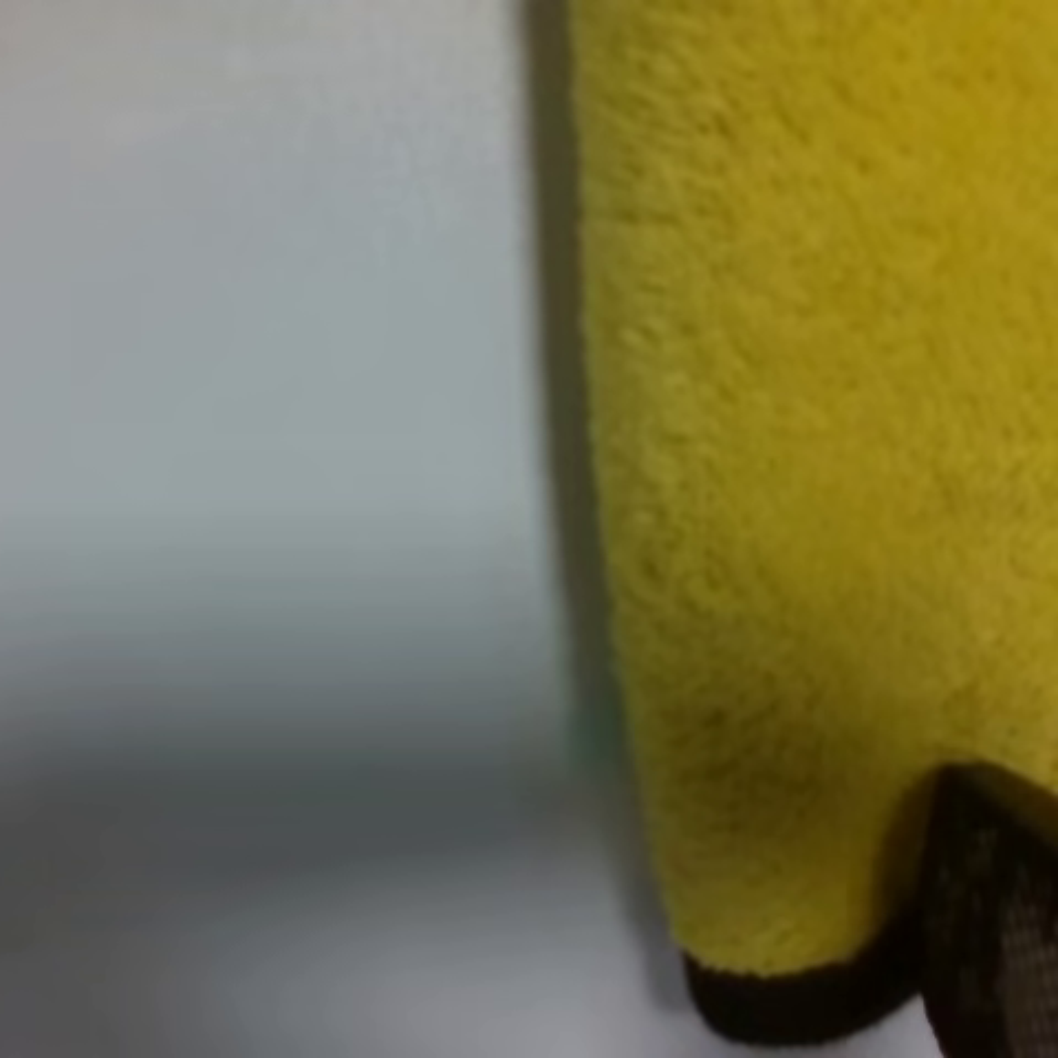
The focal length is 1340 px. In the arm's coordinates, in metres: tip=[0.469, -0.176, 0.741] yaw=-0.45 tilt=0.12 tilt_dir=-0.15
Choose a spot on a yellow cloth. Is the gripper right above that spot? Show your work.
Yellow cloth: pixel (821, 177)
Spot straight below the gripper: (375, 829)
Gap right in the image ≈ 0.031 m
Gap up in the image ≈ 0.060 m
Image right, in the arm's axes = (cos(yaw), sin(yaw)) = (cos(-0.45), sin(-0.45)) = (0.900, -0.435)
Image up, in the arm's axes = (-sin(yaw), cos(yaw)) = (0.435, 0.900)
Move = gap right × image right + gap up × image up = 0.031 × (0.900, -0.435) + 0.060 × (0.435, 0.900) = (0.054, 0.041) m
Goal = tip + move = (0.469, -0.176) + (0.054, 0.041) = (0.523, -0.135) m
Distance to move = √(0.054² + 0.041²) = 0.068 m
Lined up (within 0.02 m)? 0.068 ≥ 0.02, so no
